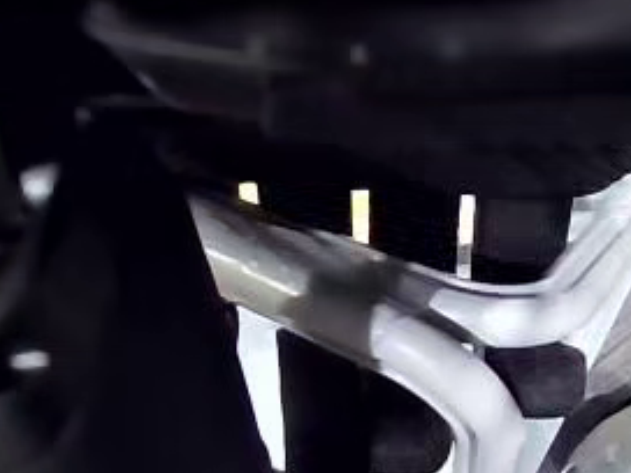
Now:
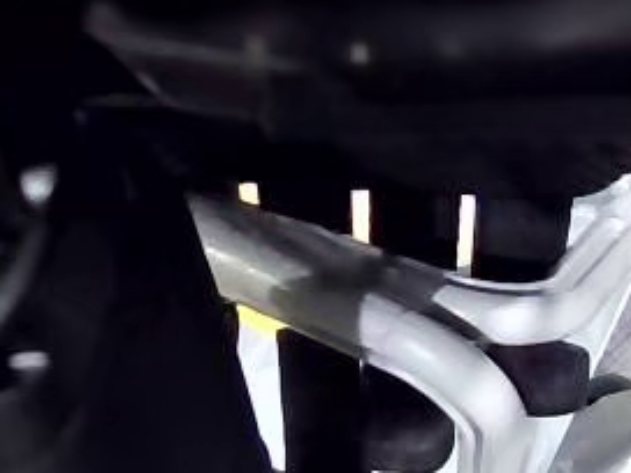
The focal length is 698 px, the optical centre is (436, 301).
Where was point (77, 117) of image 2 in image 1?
on the gripper
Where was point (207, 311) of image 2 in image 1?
on the gripper
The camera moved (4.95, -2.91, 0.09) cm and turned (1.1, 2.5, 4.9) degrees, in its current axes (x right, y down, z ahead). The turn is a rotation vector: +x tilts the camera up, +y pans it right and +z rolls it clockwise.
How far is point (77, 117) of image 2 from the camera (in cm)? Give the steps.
In image 1: it moves with the camera, so can't triangulate
Depth: about 5.0 cm
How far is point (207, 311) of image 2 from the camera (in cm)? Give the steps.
In image 1: it moves with the camera, so can't triangulate
Depth: about 6.3 cm
